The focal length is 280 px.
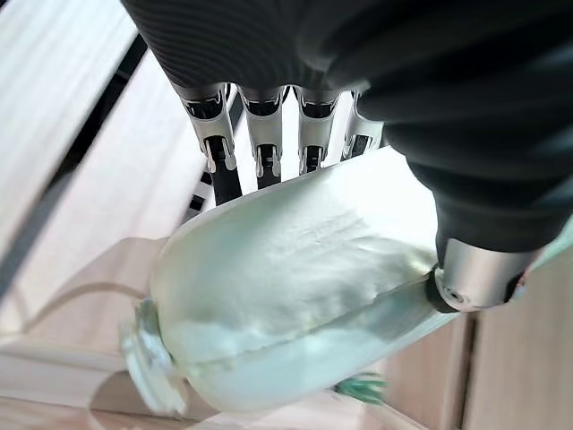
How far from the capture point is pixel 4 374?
123 millimetres

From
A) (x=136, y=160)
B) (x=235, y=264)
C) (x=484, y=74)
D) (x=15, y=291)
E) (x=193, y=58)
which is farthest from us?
(x=136, y=160)

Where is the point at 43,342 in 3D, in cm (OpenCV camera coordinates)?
(-12.6, 5.6, 14.1)

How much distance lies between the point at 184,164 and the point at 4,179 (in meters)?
0.09

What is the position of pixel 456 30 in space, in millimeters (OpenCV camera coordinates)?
(23, -28, 39)

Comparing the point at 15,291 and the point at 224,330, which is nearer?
the point at 224,330

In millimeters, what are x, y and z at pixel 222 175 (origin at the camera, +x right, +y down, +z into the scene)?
(-37, -30, 148)

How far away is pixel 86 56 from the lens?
0.573 ft

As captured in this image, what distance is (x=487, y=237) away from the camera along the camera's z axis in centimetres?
6.1

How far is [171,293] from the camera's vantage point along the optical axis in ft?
0.30

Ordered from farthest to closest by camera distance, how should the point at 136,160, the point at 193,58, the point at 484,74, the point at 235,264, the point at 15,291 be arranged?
1. the point at 136,160
2. the point at 15,291
3. the point at 235,264
4. the point at 193,58
5. the point at 484,74

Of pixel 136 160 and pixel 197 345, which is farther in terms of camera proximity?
pixel 136 160

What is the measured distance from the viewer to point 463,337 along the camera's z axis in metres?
0.21

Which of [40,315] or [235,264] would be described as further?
[40,315]

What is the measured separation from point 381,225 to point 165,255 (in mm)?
82

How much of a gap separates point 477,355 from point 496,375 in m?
0.02

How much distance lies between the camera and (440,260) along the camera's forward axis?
82 mm

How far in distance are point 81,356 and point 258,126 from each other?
0.14 metres

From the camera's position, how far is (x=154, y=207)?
0.18 m

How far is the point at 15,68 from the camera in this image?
6.20 inches

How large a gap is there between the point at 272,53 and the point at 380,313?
3.11 inches

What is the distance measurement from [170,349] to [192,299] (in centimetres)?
1.8

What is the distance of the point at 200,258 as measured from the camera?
94 millimetres
